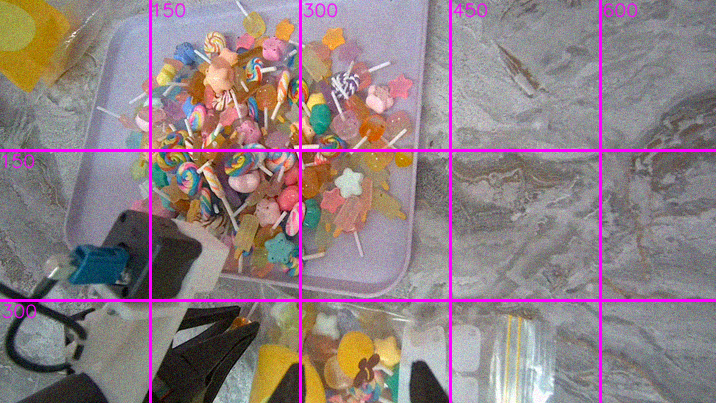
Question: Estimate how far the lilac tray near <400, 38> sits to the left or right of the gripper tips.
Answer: Right 4.0 centimeters

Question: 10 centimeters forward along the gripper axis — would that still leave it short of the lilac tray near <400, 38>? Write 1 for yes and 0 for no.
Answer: 1

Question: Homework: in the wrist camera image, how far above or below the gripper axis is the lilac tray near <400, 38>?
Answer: Up 11.1 centimeters

